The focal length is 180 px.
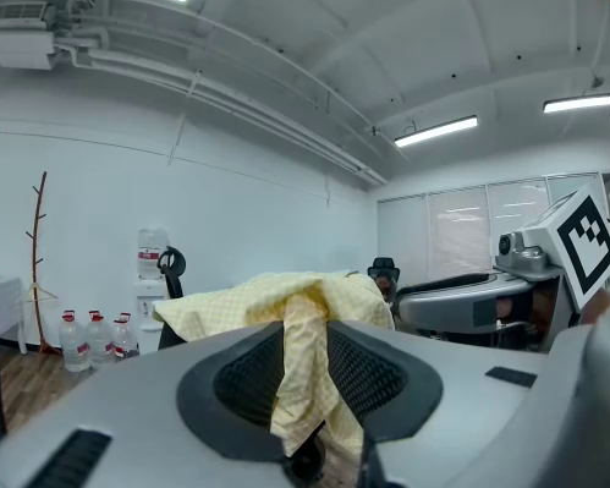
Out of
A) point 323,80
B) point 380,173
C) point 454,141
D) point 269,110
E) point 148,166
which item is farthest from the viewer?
point 380,173

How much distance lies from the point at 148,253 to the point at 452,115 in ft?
15.33

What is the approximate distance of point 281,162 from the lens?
8.464ft

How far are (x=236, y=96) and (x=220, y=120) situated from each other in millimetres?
614

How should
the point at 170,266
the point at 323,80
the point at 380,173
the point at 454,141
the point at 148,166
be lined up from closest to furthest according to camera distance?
1. the point at 170,266
2. the point at 148,166
3. the point at 323,80
4. the point at 454,141
5. the point at 380,173

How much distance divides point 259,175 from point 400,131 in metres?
2.86

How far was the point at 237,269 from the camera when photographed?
2138 millimetres

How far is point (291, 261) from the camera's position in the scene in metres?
2.65

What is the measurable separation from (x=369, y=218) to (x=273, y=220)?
236.4cm

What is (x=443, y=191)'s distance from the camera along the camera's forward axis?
9.130ft

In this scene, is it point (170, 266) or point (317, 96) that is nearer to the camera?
point (170, 266)

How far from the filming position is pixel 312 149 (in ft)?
8.25

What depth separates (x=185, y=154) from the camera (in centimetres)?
171.3

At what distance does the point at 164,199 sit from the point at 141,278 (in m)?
0.81

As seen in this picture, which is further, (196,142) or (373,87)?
(373,87)

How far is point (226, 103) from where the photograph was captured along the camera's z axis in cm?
155.2

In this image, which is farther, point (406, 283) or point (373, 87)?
point (406, 283)

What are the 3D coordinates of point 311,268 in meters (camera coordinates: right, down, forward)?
(0.095, 0.384, 2.872)

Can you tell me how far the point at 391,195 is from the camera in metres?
3.56

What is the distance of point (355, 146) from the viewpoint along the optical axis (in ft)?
11.04

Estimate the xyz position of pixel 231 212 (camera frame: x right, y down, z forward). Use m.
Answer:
(-0.879, -0.375, 2.095)

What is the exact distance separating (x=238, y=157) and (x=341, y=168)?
215.6 centimetres

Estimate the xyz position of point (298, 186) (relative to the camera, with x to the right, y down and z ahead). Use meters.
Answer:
(-0.096, -0.896, 2.778)
